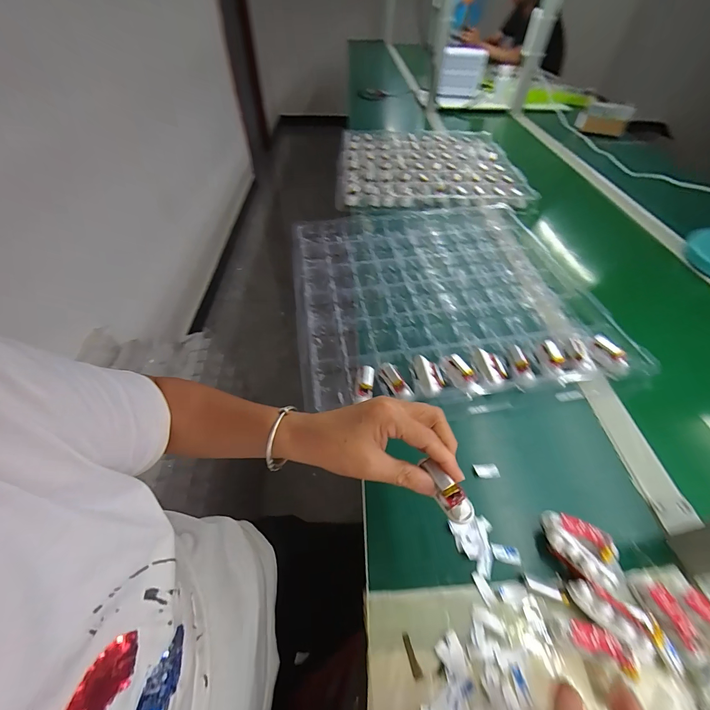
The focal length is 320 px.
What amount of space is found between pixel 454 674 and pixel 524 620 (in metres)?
0.075

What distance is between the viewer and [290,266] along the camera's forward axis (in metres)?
1.655

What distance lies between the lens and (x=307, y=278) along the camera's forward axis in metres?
0.586

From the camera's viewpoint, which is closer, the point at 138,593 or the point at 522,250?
the point at 138,593

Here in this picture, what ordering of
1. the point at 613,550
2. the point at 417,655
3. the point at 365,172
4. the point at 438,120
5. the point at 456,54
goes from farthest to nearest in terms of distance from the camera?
the point at 438,120 → the point at 456,54 → the point at 365,172 → the point at 613,550 → the point at 417,655

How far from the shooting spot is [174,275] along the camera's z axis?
125.8 centimetres

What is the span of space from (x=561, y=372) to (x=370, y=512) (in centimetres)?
30.6

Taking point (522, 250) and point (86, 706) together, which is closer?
point (86, 706)

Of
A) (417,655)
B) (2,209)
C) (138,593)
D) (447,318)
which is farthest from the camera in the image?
(2,209)

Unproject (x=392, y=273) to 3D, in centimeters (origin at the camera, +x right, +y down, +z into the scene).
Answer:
(7.1, -15.3, 59.6)

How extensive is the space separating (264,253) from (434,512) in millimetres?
1620

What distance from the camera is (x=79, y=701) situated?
17.6 centimetres

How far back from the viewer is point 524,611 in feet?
0.917

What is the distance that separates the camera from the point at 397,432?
0.263m

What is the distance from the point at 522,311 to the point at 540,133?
0.768 meters

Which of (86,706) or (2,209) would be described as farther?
(2,209)

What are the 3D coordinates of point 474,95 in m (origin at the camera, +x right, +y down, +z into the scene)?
(0.481, -1.043, 1.282)

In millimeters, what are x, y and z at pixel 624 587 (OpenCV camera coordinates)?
(243, 209, 287)

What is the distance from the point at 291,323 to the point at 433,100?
1077mm

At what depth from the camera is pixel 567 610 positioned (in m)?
0.276

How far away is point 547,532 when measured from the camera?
306 mm

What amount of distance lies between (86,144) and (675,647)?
93.2cm

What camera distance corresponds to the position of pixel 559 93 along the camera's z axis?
1269mm
